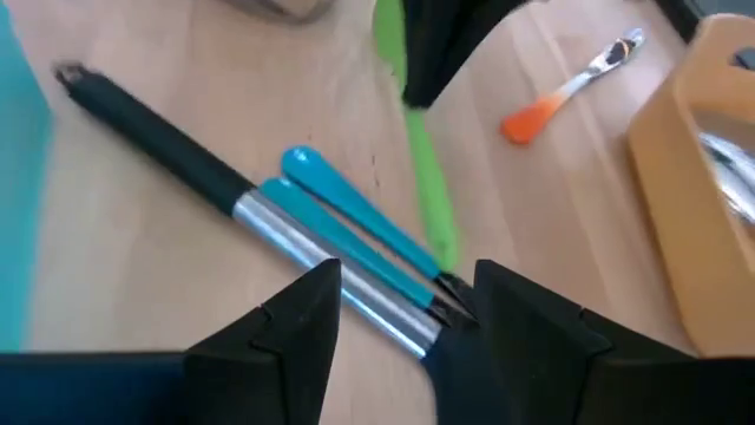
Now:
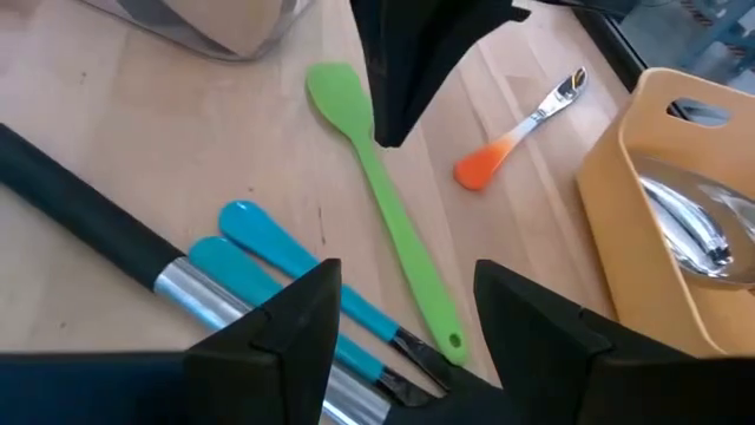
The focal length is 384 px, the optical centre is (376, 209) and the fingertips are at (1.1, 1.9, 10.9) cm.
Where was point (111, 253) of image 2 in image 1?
[196, 183]
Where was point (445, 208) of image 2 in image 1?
[491, 160]
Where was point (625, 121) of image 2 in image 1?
[683, 73]
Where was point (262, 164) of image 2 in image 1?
[319, 115]
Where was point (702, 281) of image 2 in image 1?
out of view
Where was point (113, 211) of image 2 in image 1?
[196, 148]
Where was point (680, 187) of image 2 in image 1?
[746, 144]
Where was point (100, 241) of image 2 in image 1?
[187, 173]
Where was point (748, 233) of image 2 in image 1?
out of view
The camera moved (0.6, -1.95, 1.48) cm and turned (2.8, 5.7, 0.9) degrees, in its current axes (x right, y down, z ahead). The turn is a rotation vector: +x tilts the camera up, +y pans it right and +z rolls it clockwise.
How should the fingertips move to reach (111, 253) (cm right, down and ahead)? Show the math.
Match in image 1: (196, 183)
Lens distortion: small
Without the rotation = (196, 183) rotated by (-2.8, -5.7, -0.9) degrees = (147, 204)
Parallax in y = 204 - 253 = -49 px
Pixels from centre = 204 - 209 = -5 px
Depth = (focal length * move down - pixels from centre * move ahead) / parallax = (384 * (-1.95) - (-5) * 1.48) / (-49) = (-748.8 - (-7.4)) / (-49) = -741.4 / (-49) = 15.1 cm
Right of the camera = (x - centre x) * depth / focal length = (111 - 376) * 15.1 / 384 = -10.4 cm
Down from the camera = (y - centre y) * depth / focal length = (253 - 209) * 15.1 / 384 = 1.7 cm
Offset = (right, down, depth) - fingertips = (-10.4, 1.7, 15.1) - (1.1, 1.9, 10.9) = (-11.5, -0.2, 4.2) cm
If I closed now, would that point be between the fingertips? no
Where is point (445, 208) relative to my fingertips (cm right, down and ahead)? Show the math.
Match in image 1: (491, 160)
Lens distortion: small
Without the rotation = (491, 160) rotated by (-2.8, -5.7, -0.9) degrees = (449, 178)
Parallax in y = 178 - 208 = -30 px
Pixels from centre = 178 - 209 = -31 px
Depth = (focal length * move down - pixels from centre * move ahead) / parallax = (384 * (-1.95) - (-31) * 1.48) / (-30) = (-748.8 - (-45.88)) / (-30) = -702.92 / (-30) = 23.4 cm
Right of the camera = (x - centre x) * depth / focal length = (445 - 376) * 23.4 / 384 = 4.2 cm
Down from the camera = (y - centre y) * depth / focal length = (208 - 209) * 23.4 / 384 = -0.1 cm
Offset = (right, down, depth) - fingertips = (4.2, -0.1, 23.4) - (1.1, 1.9, 10.9) = (3.1, -2.0, 12.5) cm
If I closed now, would that point be between the fingertips? no
